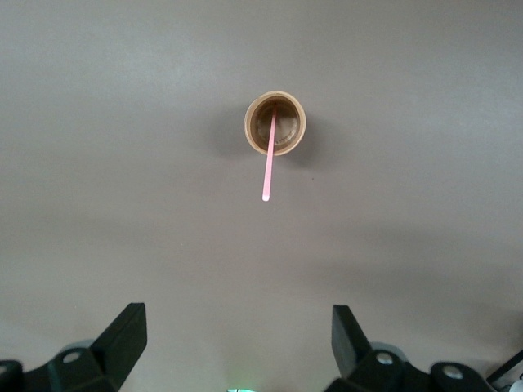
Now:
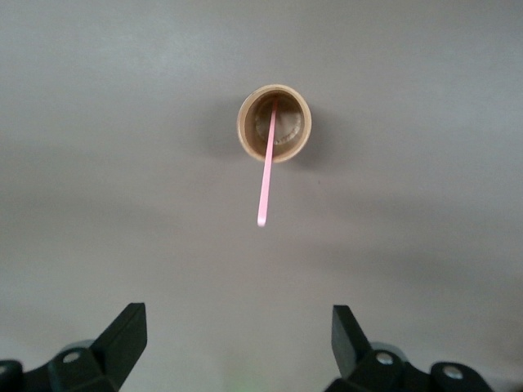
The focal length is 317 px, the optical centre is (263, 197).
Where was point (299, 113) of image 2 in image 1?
[295, 118]
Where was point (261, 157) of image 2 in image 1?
[264, 151]
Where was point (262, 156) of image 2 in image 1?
[265, 150]
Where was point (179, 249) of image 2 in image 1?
[187, 240]
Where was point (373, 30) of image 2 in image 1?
[358, 49]
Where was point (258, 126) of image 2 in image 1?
[260, 130]
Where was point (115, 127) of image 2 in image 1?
[134, 130]
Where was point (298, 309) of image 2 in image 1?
[295, 295]
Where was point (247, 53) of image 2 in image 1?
[251, 67]
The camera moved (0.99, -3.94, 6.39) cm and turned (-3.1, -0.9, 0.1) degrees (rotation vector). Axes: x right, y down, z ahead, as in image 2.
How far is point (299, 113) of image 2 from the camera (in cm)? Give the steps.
Match in image 1: (295, 118)
Lens distortion: small
With the camera's turn undone = (295, 118) rotated by (3.1, 0.9, -0.1) degrees = (300, 99)
Disparity in y = 99 − 113 = -14 px
Pixels from centre = 99 − 197 = -98 px
Depth = (focal length × move down − pixels from centre × move ahead) ÷ disparity = (317 × (-3.94) − (-98) × 6.39) ÷ (-14) = (-1248.98 − (-626.22)) ÷ (-14) = -622.76 ÷ (-14) = 44.5 cm
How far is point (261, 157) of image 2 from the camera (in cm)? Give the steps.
Match in image 1: (264, 151)
Lens distortion: small
With the camera's turn undone = (264, 151) rotated by (3.1, 0.9, -0.1) degrees = (269, 133)
Disparity in y = 133 − 157 = -24 px
Pixels from centre = 133 − 197 = -64 px
Depth = (focal length × move down − pixels from centre × move ahead) ÷ disparity = (317 × (-3.94) − (-64) × 6.39) ÷ (-24) = (-1248.98 − (-408.96)) ÷ (-24) = -840.02 ÷ (-24) = 35.0 cm
